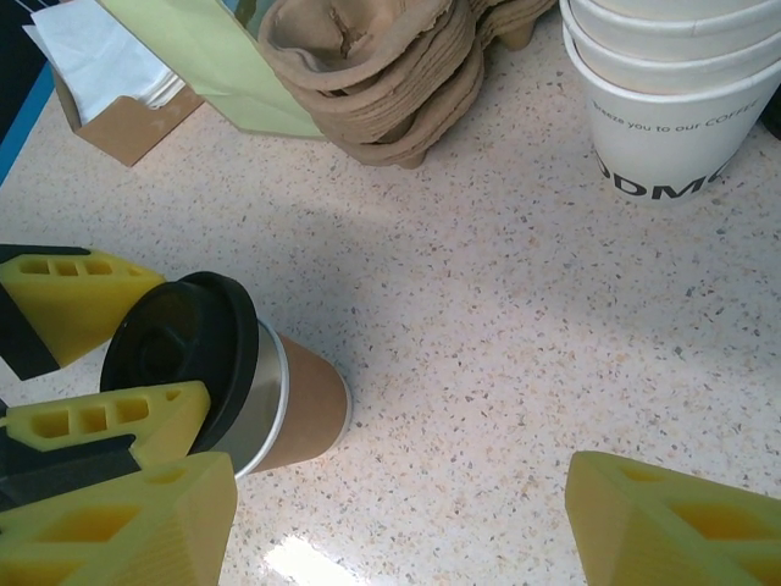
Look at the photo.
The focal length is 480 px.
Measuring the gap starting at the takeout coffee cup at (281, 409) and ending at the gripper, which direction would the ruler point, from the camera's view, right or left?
right

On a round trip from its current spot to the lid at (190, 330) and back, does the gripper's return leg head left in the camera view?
no

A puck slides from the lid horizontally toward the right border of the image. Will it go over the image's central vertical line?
yes

